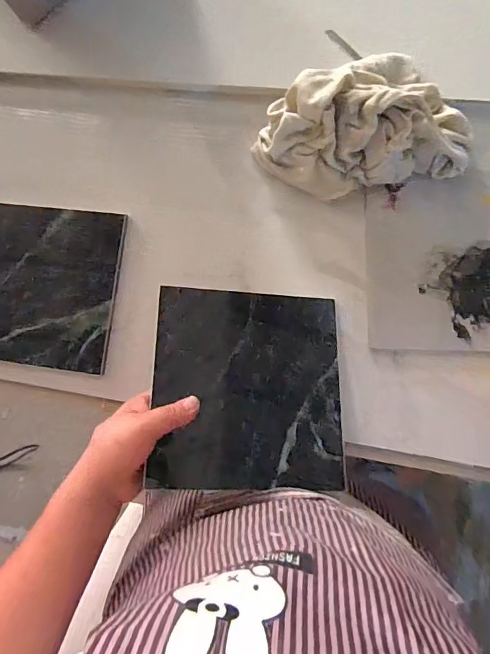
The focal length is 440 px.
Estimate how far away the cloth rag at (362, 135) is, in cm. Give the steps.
Endpoints: (253, 156), (465, 116)
Actual size ≈ 24.1 cm
Apparent size = sqrt((465 - 253)^2 + (156 - 116)^2) = 216 px
Depth = focal length * actual size / apparent size = 440 * 24.1 / 216 = 49.1 cm
